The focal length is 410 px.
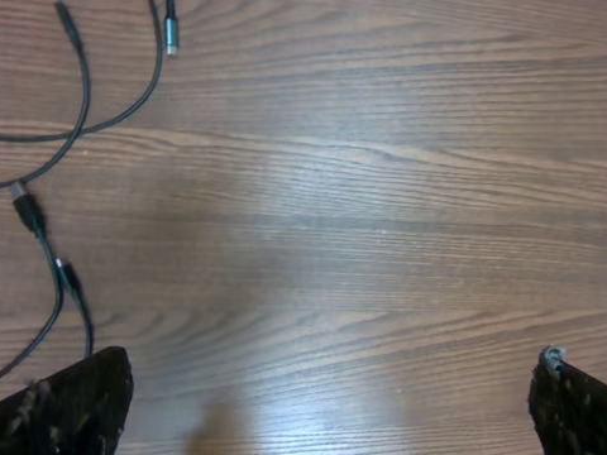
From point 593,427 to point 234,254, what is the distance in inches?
13.11

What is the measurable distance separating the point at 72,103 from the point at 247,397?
0.992ft

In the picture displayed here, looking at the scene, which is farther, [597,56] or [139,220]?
[597,56]

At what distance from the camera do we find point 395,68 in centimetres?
38.5

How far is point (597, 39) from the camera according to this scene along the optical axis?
1.326 ft

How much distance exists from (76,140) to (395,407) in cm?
38.6

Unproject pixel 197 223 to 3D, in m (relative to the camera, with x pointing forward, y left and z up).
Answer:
(0.377, 0.094, 0.004)

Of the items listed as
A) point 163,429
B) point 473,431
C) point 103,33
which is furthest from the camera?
point 473,431

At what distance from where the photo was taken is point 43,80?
355 mm

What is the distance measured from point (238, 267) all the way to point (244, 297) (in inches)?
1.14

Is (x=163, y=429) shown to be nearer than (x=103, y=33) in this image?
No

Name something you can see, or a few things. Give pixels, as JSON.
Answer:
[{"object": "cables", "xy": [29, 212]}]

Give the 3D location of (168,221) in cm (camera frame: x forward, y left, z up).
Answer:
(37.4, 11.8, 0.5)

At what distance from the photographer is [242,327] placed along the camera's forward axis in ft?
1.272

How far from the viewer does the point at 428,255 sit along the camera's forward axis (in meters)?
0.402

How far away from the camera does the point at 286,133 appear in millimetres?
379

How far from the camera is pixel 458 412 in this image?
16.47 inches

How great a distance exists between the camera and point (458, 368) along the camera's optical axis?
414 millimetres
